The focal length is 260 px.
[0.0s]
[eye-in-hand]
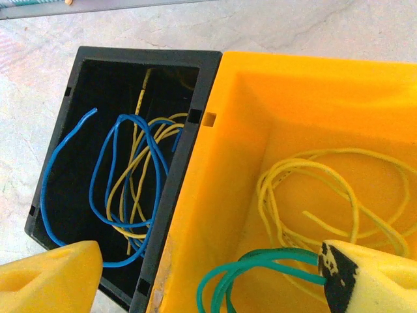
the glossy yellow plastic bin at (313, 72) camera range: 105 mm
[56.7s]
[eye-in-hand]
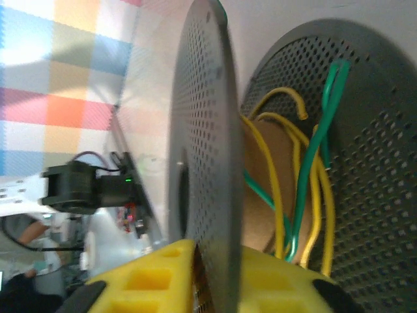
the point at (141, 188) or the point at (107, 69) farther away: the point at (107, 69)
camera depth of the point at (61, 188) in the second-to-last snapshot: 189 mm
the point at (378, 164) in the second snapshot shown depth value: 146 mm
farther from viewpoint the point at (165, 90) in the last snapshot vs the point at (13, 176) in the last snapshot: the point at (13, 176) in the last snapshot
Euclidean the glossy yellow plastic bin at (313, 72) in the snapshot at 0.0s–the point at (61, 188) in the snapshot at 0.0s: 183 mm
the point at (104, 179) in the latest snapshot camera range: 474 mm
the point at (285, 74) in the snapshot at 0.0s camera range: 112 mm
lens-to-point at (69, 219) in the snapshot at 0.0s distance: 202 mm
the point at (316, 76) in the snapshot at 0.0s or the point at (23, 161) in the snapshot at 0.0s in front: the point at (316, 76) in the snapshot at 0.0s
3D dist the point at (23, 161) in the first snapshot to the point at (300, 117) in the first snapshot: 363 mm
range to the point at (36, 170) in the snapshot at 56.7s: 741 mm
